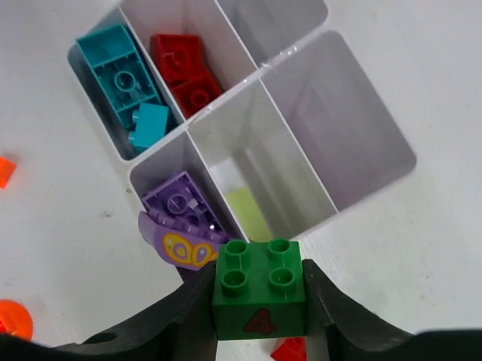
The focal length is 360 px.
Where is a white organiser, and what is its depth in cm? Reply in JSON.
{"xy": [301, 130], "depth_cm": 30.5}
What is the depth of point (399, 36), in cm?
36.4
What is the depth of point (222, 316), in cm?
12.1
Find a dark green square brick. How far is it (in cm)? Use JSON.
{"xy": [260, 296], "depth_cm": 12.0}
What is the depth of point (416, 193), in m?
0.34
